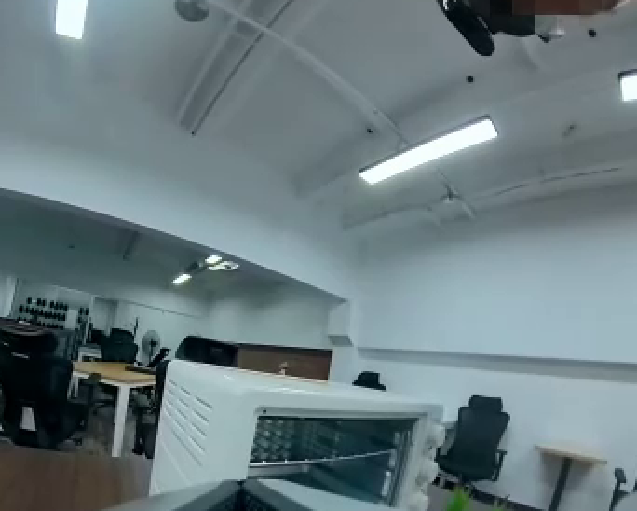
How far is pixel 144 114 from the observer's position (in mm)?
2457

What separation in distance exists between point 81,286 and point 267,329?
3.181 meters

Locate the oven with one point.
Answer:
(280,441)

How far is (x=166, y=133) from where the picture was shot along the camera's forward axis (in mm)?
2608

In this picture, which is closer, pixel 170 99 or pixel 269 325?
pixel 170 99

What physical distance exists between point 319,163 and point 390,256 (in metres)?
1.528

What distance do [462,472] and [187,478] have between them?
2814 mm

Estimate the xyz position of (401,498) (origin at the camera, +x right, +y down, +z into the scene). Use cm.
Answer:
(16.6, 37.6, 36.4)

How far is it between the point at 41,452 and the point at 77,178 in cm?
246.1

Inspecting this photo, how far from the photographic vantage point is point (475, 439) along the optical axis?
2337 millimetres

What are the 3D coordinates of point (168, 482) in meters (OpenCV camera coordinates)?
(-0.173, 0.280, 0.239)

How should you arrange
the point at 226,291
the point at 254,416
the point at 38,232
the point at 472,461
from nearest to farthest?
the point at 254,416
the point at 472,461
the point at 38,232
the point at 226,291

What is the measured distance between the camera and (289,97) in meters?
2.607

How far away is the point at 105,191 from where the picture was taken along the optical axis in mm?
2073

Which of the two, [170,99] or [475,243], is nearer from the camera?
[170,99]

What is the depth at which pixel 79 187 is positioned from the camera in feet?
6.259

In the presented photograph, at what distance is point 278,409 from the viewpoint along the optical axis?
229 millimetres

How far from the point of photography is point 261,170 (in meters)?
3.404
